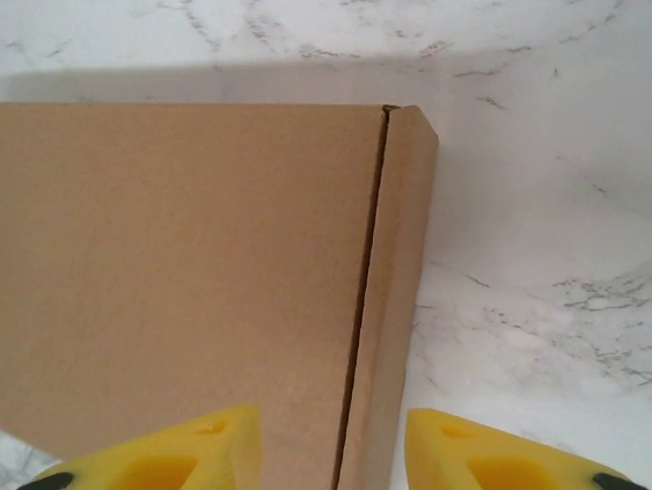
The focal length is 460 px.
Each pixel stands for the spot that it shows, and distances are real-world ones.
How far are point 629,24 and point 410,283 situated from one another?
0.119 meters

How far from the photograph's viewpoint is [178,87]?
24.6 centimetres

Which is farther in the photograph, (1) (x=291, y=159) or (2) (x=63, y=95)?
(2) (x=63, y=95)

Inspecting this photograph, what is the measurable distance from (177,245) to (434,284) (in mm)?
103

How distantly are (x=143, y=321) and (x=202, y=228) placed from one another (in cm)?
5.0

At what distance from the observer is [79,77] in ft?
0.917

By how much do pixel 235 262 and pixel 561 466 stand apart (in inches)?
4.74

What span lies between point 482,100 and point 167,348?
158mm

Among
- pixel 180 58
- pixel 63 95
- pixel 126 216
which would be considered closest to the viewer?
pixel 126 216

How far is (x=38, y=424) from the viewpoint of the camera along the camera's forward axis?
215 millimetres

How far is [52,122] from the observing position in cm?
20.1

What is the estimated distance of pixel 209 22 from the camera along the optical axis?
238mm

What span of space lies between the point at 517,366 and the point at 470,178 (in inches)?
2.96

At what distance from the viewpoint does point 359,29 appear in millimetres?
202

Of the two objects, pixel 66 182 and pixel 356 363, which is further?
pixel 66 182

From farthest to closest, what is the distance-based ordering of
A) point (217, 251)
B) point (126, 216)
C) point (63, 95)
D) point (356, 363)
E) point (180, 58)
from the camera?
point (63, 95) > point (180, 58) > point (126, 216) > point (217, 251) > point (356, 363)

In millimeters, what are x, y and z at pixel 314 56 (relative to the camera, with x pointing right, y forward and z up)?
(-5, 212, 87)

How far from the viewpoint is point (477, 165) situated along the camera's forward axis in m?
0.180

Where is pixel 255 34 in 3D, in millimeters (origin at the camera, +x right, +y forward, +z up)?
(-35, 225, 104)

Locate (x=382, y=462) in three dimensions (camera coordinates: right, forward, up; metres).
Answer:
(0.022, 0.172, -0.083)

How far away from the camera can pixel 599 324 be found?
0.529ft

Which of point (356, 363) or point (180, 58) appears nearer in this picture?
point (356, 363)

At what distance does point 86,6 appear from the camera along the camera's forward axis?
27.8 centimetres
